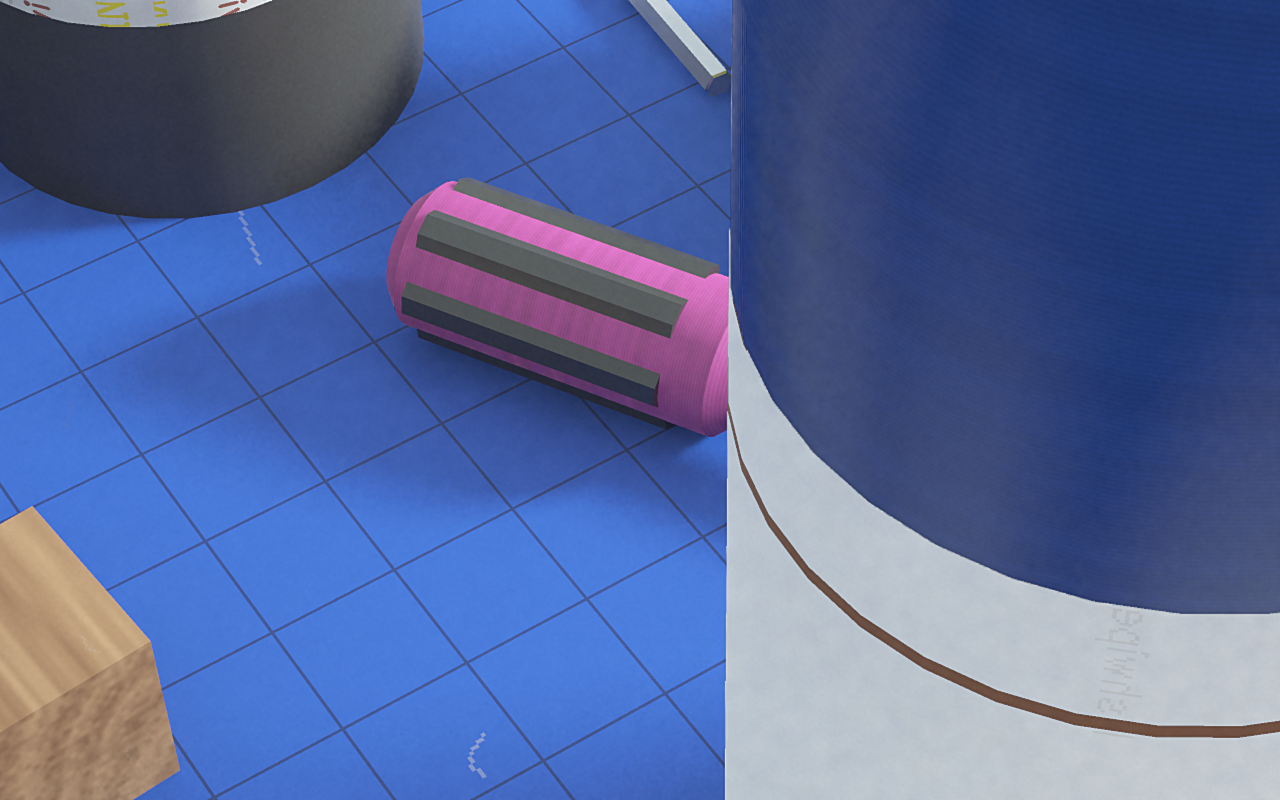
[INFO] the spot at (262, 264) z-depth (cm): 46.8
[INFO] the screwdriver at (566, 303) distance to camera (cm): 43.3
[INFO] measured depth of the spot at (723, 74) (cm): 48.8
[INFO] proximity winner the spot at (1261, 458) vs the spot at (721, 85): spot at (1261, 458)
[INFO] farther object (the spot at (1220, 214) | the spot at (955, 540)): spot at (955, 540)
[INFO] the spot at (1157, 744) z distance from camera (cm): 24.6
